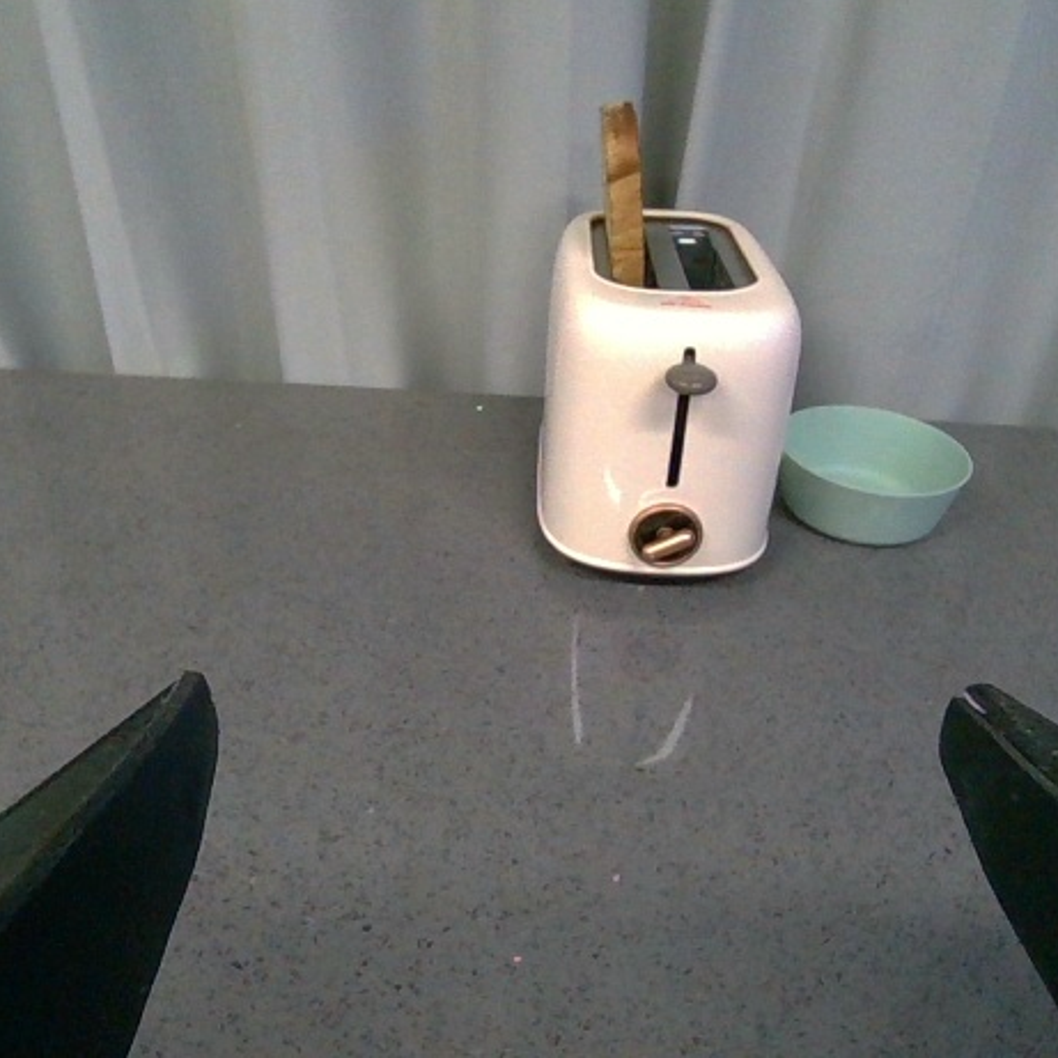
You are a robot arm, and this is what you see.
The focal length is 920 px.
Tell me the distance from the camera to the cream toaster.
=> 43.0 centimeters
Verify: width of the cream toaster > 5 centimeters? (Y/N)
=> Y
